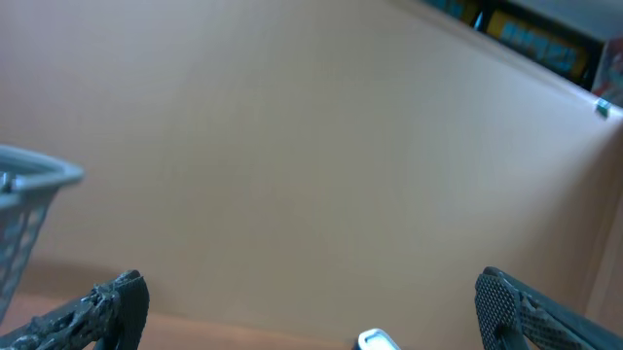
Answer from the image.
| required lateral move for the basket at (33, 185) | left |
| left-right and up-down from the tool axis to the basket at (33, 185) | 9 inches left and 2 inches down |
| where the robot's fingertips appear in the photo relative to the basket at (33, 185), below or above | below |
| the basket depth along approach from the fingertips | 6 inches |
